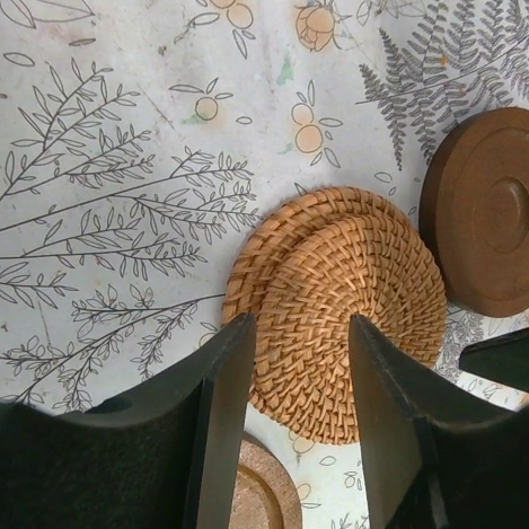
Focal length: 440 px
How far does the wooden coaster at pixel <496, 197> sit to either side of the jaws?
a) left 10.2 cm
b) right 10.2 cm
b
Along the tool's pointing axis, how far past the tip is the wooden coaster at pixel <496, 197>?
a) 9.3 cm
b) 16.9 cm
a
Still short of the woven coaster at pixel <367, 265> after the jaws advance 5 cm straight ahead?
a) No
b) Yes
a
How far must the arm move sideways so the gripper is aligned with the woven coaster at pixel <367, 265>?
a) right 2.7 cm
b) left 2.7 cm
a
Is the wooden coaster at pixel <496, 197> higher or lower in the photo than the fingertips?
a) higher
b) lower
a
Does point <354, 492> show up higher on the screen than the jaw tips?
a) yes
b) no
b
